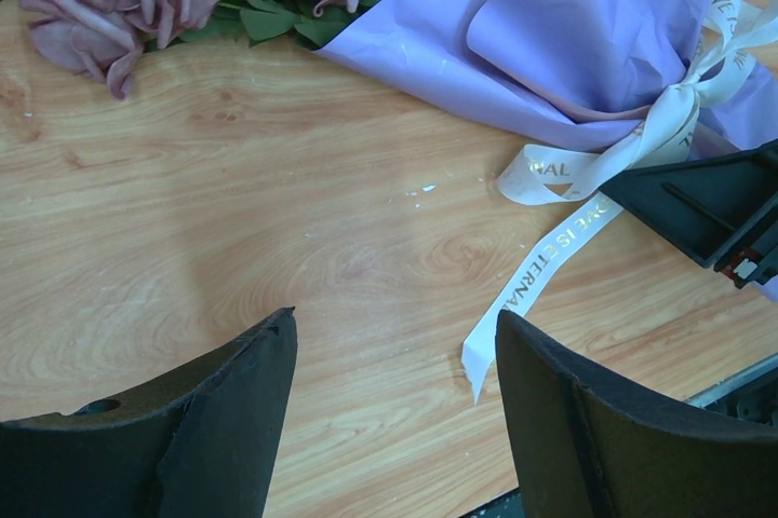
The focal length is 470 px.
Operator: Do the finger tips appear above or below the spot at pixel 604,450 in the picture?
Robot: Above.
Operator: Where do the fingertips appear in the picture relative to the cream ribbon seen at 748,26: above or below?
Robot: Below.
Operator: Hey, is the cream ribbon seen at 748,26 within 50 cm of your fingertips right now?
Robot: Yes.
